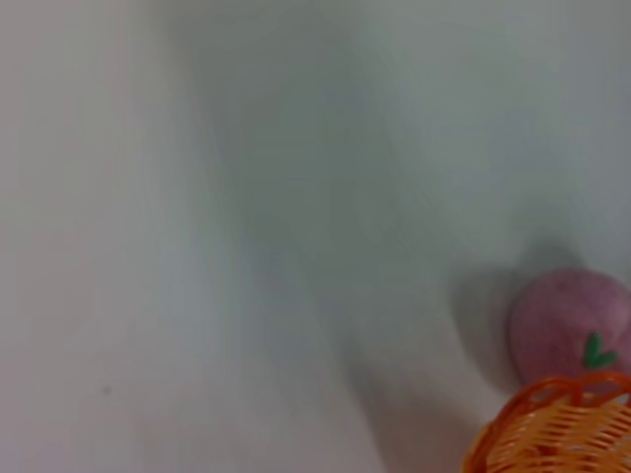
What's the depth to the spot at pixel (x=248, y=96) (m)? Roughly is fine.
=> 0.26
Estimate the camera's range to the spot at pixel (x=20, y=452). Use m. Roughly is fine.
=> 0.20
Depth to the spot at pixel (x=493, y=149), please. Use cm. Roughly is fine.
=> 32
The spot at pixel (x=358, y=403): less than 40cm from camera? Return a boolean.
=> True
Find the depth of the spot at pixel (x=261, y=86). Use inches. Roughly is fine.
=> 10
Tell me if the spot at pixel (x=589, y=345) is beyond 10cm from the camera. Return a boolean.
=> True
